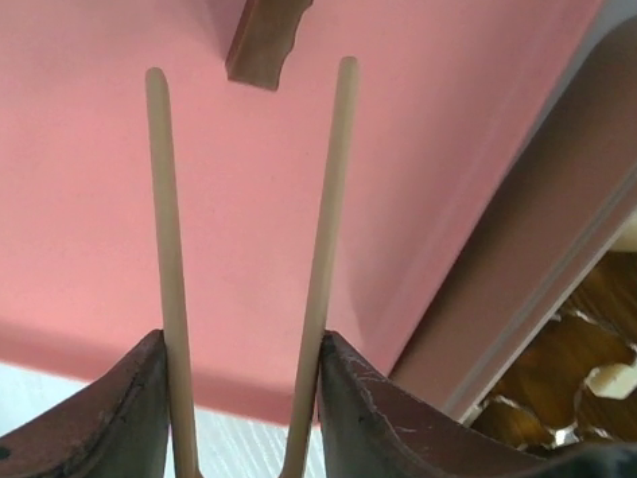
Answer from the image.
<question>Compute the norm of the vector from the point at 528,300 to the point at 366,432. (in meters)</question>
<answer>0.116 meters</answer>
<question>In three-dimensional space, how far apart are the point at 267,66 and the point at 251,205 in meters?</question>
<answer>0.054 meters</answer>
<question>how about the point at 138,103, is it farther than 0.09 meters from the camera</question>
<answer>yes</answer>
<question>What depth does the camera see the point at 251,205 at in meters?</question>
<answer>0.214 meters</answer>
<question>Estimate depth: the point at 218,350. (in meters)</question>
<answer>0.245 meters</answer>
<question>Can you tell how much farther the camera is from the point at 472,313 than from the point at 366,432 in meters?</question>
<answer>0.127 meters</answer>
<question>In this picture, how far from the camera is the point at 267,66 in meters?</question>
<answer>0.179 meters</answer>
